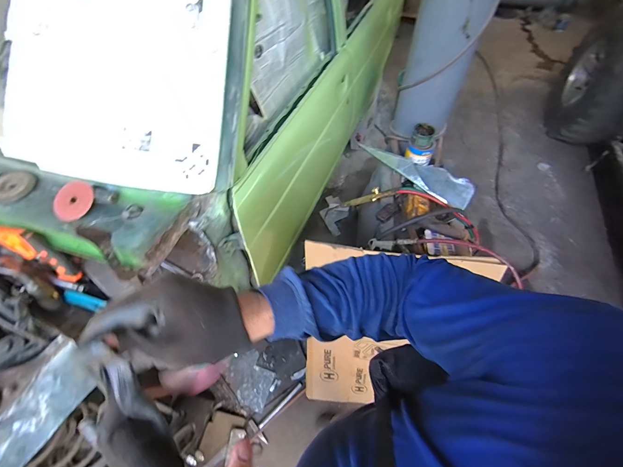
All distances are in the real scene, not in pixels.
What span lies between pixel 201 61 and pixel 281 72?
16.08 inches

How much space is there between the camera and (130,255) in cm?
58.1

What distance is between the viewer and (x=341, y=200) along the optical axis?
2120mm

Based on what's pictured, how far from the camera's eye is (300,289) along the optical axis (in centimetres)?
30.6

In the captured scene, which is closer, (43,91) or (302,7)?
(43,91)

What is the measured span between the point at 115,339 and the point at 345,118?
4.163ft

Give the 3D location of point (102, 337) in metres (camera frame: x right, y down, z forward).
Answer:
(-0.166, 0.083, 0.230)

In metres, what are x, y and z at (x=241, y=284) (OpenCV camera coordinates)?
(-0.218, 0.161, 0.903)

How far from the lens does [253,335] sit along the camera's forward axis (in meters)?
0.284

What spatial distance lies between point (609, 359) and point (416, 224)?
36.45 inches

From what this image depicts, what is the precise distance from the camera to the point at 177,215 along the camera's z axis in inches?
24.84

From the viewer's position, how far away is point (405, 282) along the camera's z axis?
1.144 feet

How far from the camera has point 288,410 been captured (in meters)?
1.343

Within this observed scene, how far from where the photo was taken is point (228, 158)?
66.6 centimetres

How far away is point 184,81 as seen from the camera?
0.638 metres

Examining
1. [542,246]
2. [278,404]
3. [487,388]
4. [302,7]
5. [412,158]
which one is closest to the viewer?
[487,388]

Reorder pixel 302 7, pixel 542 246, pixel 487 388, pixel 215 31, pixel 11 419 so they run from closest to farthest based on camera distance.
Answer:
pixel 487 388 < pixel 11 419 < pixel 215 31 < pixel 302 7 < pixel 542 246

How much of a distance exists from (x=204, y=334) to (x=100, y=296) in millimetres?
550

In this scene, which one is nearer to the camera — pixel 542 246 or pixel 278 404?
pixel 278 404

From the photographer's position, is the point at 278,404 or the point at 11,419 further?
the point at 278,404

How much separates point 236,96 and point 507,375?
27.19 inches

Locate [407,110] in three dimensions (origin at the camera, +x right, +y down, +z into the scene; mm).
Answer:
(396, -502, 1173)

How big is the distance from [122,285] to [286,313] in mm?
547
